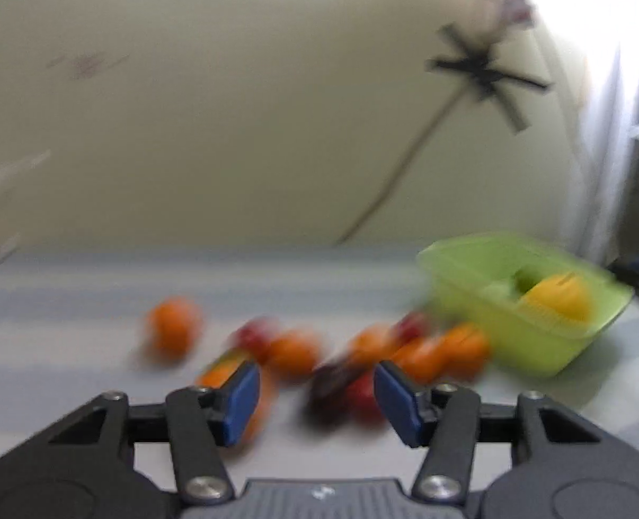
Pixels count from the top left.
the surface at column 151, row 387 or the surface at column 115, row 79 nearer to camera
surface at column 151, row 387
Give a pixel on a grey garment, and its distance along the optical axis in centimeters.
Not found
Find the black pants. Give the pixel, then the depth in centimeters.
Not in this picture
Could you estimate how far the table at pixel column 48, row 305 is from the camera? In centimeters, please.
29
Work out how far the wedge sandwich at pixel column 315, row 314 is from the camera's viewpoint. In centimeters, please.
Not in the image
